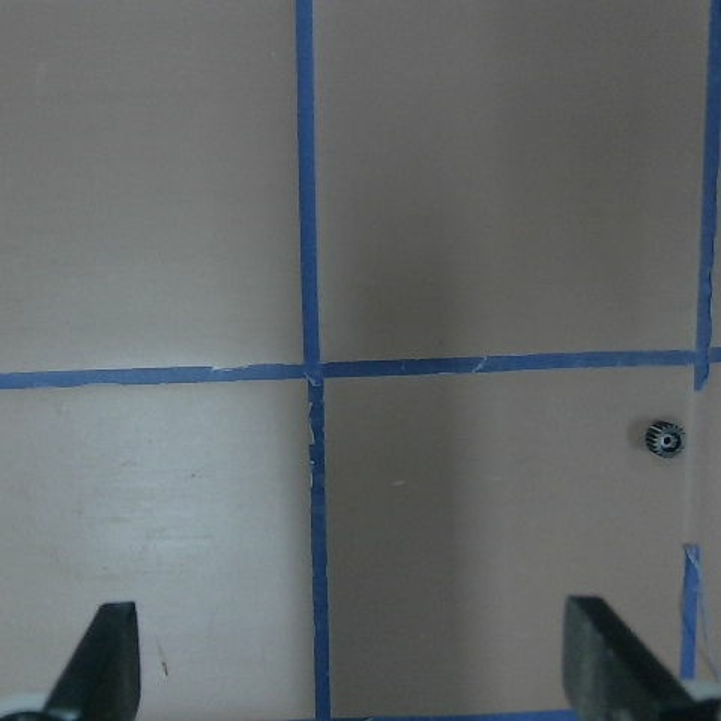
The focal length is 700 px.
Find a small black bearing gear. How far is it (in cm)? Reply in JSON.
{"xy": [664, 436], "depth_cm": 43.3}
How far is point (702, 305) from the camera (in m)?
0.426
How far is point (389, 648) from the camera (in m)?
0.455
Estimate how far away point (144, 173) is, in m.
0.417
